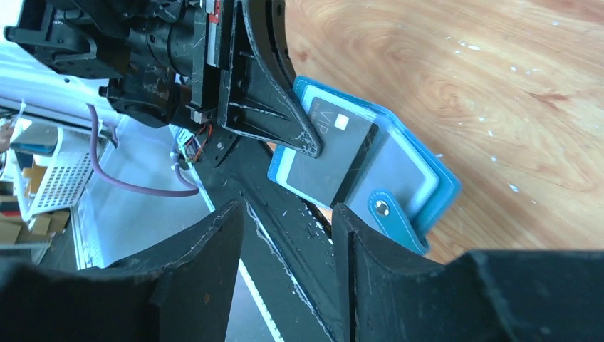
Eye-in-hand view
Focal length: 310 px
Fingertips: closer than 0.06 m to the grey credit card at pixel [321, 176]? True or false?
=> False
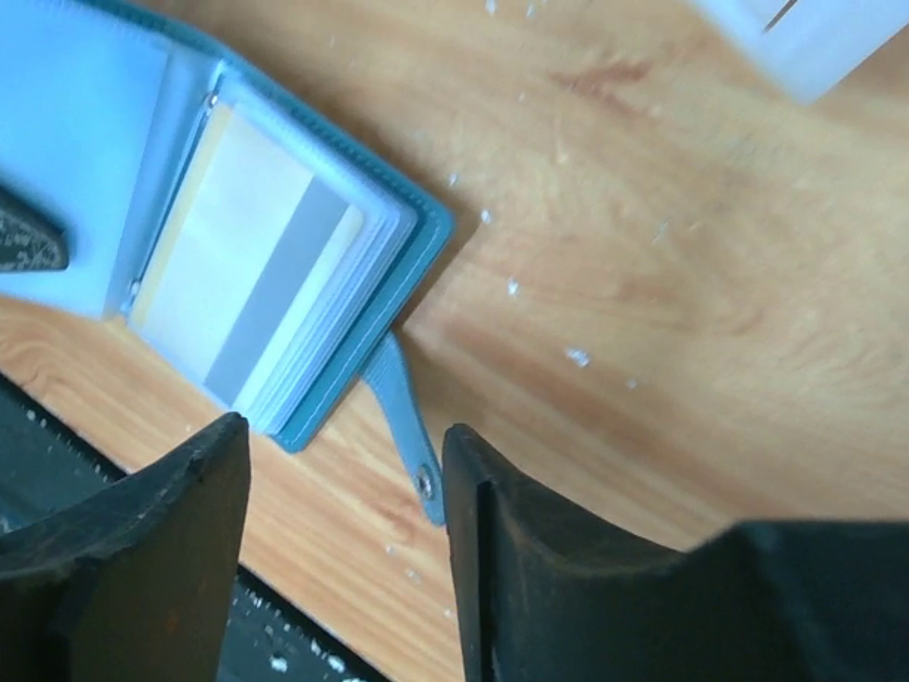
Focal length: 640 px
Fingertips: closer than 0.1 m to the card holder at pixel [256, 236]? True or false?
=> True
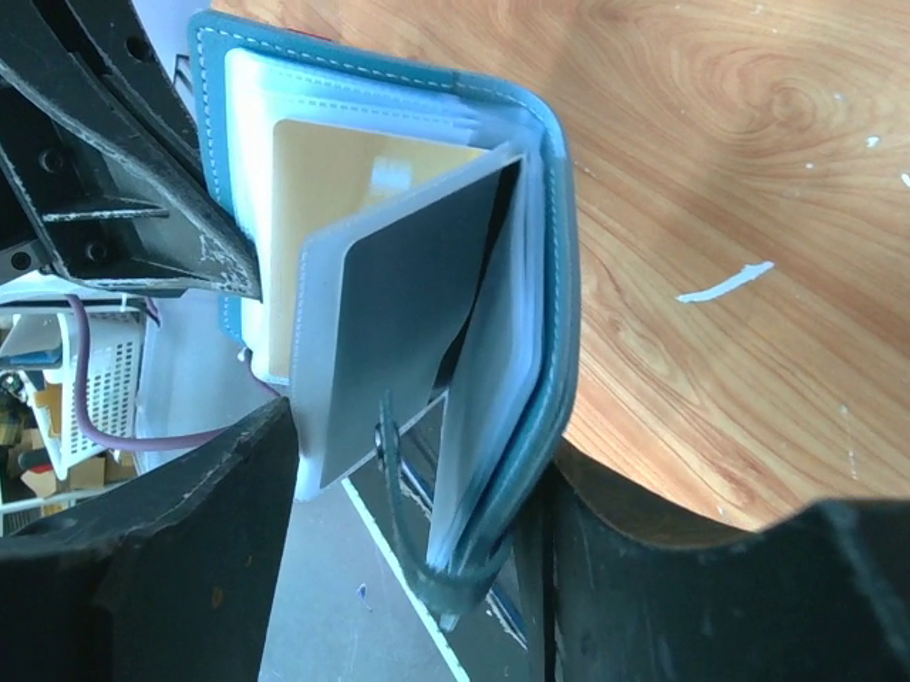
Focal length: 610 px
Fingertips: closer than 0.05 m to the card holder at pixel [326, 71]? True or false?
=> False
